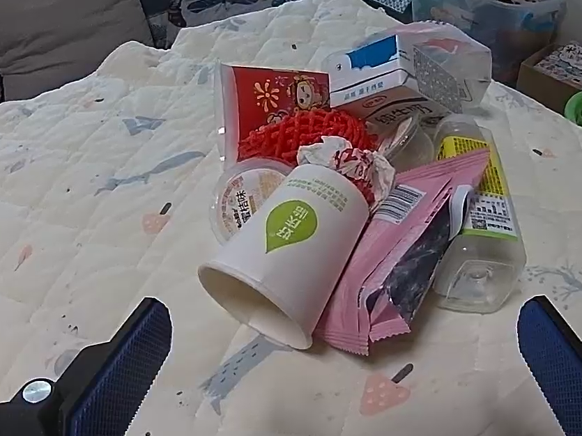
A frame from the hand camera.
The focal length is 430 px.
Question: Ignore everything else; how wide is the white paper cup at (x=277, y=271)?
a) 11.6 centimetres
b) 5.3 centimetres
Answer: b)

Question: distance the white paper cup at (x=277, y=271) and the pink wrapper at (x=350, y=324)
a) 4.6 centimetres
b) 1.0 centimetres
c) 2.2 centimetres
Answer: a)

